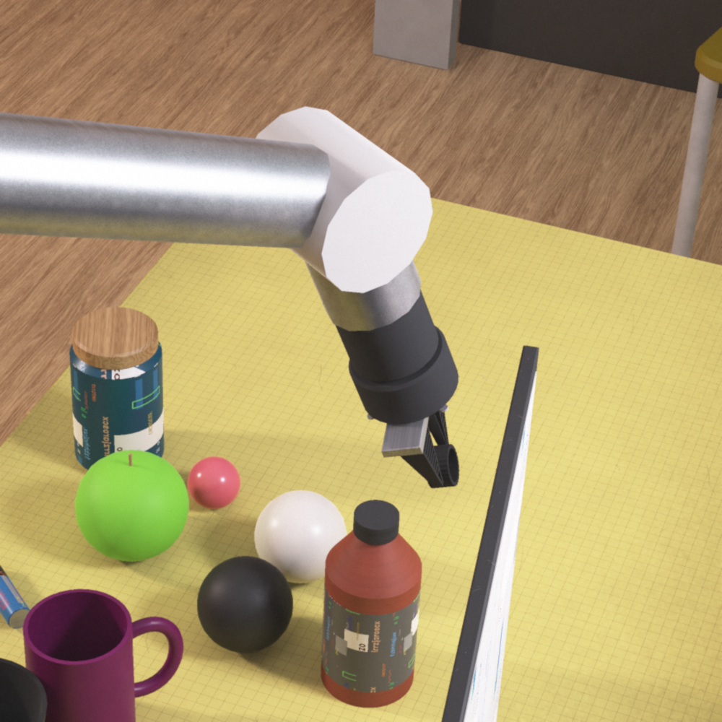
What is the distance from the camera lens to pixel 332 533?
1441mm

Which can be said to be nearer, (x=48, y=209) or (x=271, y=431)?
(x=48, y=209)

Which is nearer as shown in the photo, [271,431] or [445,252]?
[271,431]

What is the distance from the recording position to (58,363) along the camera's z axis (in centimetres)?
288.7

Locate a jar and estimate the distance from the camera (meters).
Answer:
(116, 385), 1.500 meters

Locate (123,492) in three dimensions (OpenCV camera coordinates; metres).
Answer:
(-0.169, 0.093, 1.439)

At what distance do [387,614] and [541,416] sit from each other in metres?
0.364

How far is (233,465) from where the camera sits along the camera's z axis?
5.015 ft

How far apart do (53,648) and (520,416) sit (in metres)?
0.503

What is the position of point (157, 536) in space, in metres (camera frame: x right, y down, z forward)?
(-0.145, 0.125, 1.448)

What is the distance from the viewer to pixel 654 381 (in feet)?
5.543

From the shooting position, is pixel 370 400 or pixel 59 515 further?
pixel 59 515

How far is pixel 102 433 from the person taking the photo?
152.8 cm

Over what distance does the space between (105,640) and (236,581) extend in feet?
0.325

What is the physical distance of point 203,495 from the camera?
4.965 feet

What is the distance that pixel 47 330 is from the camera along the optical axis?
2951 millimetres

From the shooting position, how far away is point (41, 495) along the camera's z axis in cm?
154.0

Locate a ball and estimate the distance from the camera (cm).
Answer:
[245,604], 137.2 cm

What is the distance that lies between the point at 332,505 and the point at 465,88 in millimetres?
2221
